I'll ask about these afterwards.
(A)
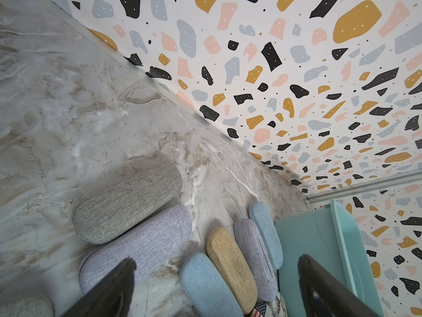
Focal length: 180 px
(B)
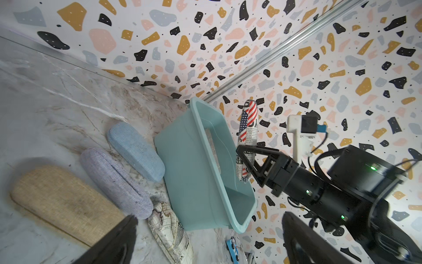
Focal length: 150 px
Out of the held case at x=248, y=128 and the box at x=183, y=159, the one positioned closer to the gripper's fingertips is the held case.
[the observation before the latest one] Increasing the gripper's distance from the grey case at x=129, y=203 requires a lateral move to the right.
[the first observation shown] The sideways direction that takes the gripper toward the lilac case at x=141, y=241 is left.
